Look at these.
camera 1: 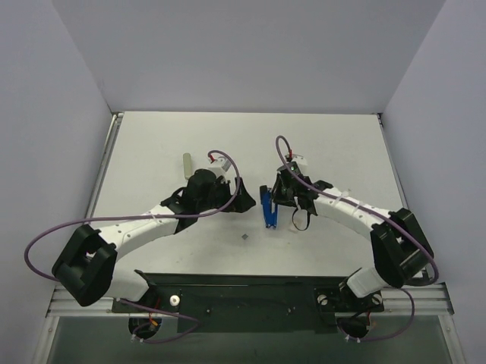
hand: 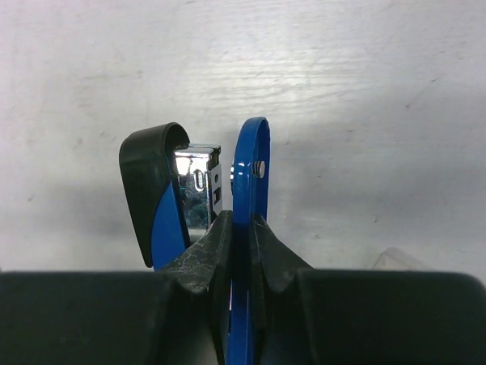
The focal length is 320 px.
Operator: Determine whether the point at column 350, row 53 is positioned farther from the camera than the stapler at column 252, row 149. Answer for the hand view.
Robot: Yes
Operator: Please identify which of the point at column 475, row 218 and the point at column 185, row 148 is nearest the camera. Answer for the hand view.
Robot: point at column 185, row 148
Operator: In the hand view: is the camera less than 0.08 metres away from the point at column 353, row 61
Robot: No
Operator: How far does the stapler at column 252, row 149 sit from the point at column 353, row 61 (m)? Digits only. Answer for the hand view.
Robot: 0.101
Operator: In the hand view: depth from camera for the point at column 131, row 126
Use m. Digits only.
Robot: 0.235
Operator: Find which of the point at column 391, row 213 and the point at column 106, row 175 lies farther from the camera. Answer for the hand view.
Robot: point at column 106, row 175
